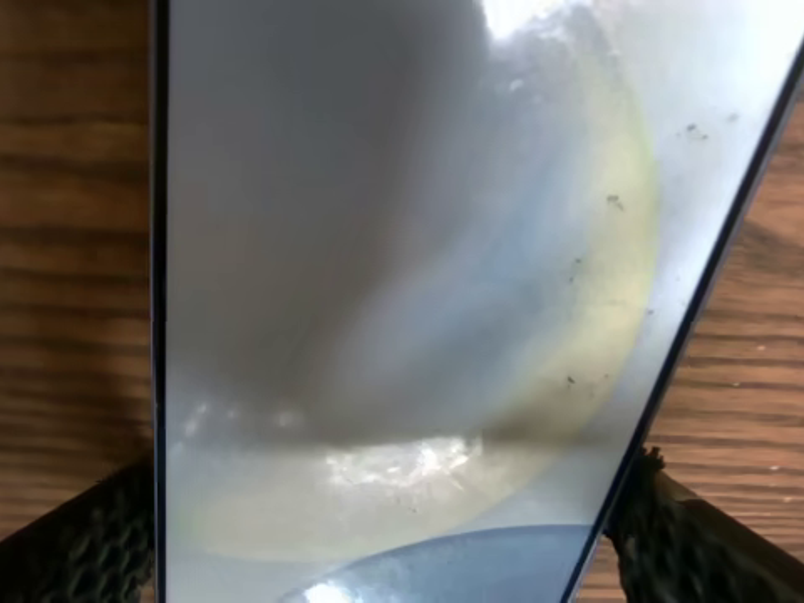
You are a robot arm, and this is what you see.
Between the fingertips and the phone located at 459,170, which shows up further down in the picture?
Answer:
In the picture, the fingertips appear further down.
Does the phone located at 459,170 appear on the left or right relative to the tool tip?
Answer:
Should be right.
